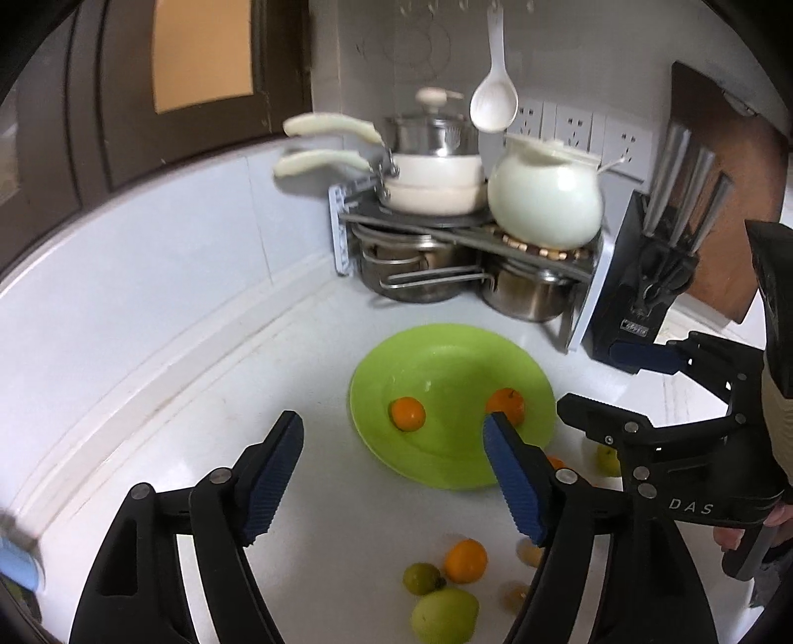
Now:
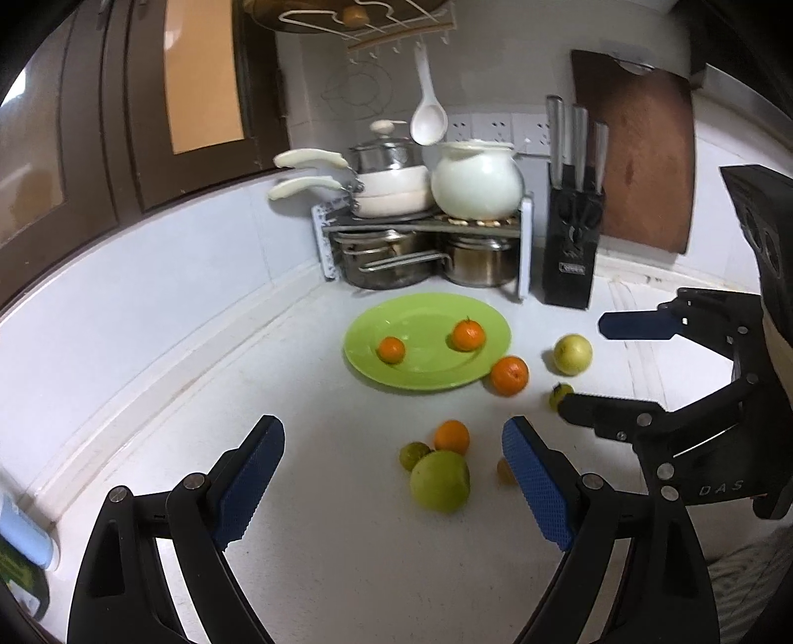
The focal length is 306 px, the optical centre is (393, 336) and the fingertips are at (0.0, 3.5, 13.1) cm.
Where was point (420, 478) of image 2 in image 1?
[423, 622]
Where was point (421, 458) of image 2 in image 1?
[428, 591]
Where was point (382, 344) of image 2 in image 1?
[397, 404]
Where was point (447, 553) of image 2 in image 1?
out of view
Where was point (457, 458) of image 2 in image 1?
[469, 598]
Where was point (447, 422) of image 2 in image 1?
[464, 542]
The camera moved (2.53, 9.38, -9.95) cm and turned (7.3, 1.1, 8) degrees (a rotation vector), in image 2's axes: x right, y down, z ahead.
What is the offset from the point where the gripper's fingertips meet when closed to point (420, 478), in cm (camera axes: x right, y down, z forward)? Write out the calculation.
Match in image 1: (423, 622)
Lens distortion: too large to triangulate
Depth by eye ≈ 20.9 cm
Right of the camera ≈ 2.0 cm
Down from the camera ≈ 10.6 cm
Offset = (right, down, depth) - fingertips = (2.0, 10.6, 20.9) - (0.0, 3.5, 13.1) = (2.0, 7.1, 7.8) cm
Between the fingers? no
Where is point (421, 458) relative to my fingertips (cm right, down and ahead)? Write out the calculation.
Match in image 1: (428, 591)
Lens distortion: too large to triangulate
Depth by eye ≈ 24.5 cm
Right of the camera ≈ 2.4 cm
Down from the camera ≈ 10.4 cm
Offset = (right, down, depth) - fingertips = (2.4, 10.4, 24.5) - (0.0, 3.5, 13.1) = (2.4, 6.9, 11.4) cm
Between the fingers? no
